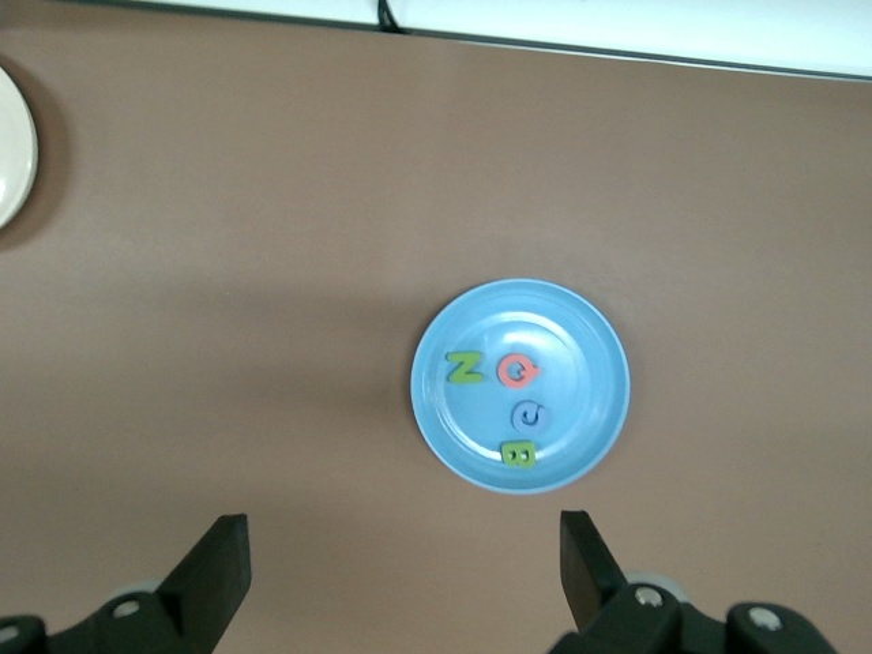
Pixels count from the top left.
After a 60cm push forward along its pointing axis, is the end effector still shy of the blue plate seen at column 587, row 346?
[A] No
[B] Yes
[A] No
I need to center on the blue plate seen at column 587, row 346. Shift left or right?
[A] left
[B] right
[B] right
